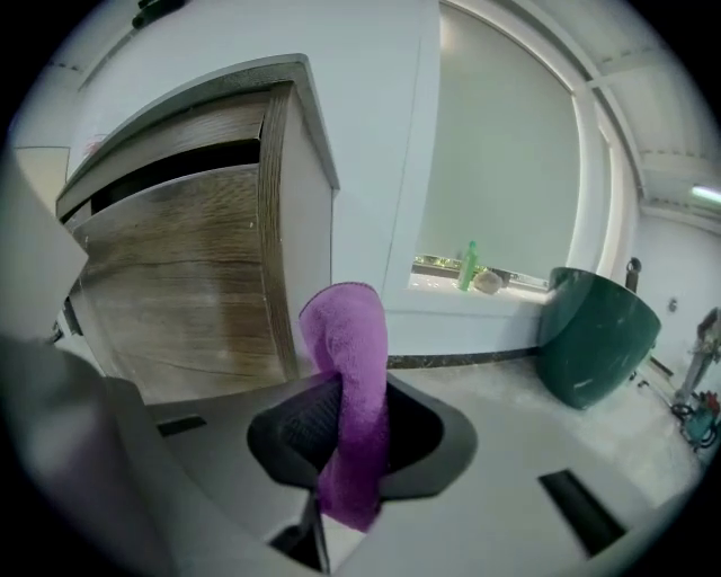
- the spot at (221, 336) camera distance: 14 centimetres.
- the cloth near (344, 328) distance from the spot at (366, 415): 5 centimetres.
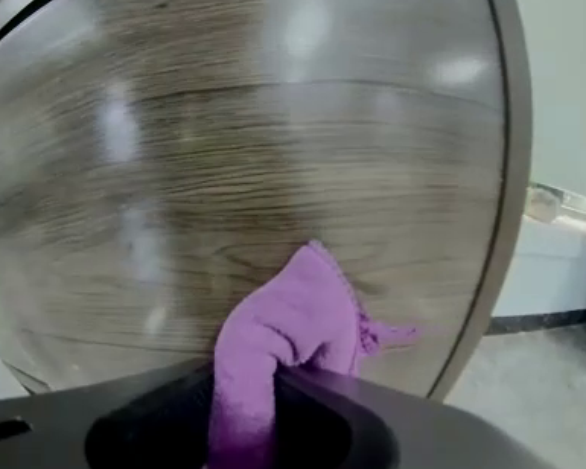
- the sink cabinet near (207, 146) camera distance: 8 centimetres.
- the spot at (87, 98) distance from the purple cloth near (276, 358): 14 centimetres.
